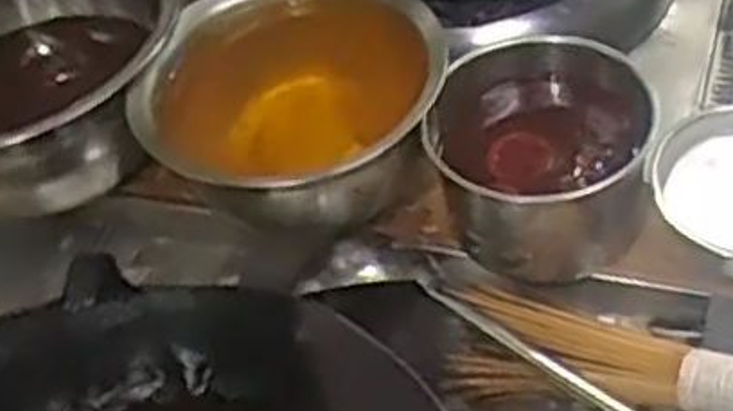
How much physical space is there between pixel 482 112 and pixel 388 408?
1.033ft

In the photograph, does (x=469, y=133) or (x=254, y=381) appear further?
(x=469, y=133)

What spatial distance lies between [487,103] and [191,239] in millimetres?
330

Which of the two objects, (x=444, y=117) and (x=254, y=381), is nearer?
(x=254, y=381)

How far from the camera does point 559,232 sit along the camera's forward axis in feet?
3.11

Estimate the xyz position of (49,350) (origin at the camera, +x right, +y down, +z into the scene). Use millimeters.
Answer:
(-232, 107, 882)

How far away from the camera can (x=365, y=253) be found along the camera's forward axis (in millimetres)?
934

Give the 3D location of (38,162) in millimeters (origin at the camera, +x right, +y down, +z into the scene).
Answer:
(-285, -39, 1040)

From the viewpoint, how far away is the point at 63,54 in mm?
1169

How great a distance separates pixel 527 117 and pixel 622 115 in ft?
0.28

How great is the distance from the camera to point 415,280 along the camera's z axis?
0.92 metres

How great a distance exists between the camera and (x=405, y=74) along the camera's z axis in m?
1.04

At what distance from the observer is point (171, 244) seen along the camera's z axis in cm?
112.2

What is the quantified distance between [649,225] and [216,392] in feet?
1.18

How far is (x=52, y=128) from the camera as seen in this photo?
106.5cm

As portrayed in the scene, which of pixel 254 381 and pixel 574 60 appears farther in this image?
pixel 574 60

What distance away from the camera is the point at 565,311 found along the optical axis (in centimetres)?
88.4

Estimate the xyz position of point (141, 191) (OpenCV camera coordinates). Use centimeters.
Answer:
(-20.5, -1.4, 108.0)

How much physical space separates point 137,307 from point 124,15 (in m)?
0.38

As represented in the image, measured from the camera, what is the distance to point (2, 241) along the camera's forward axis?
127.0 centimetres

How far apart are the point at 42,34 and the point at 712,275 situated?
689mm
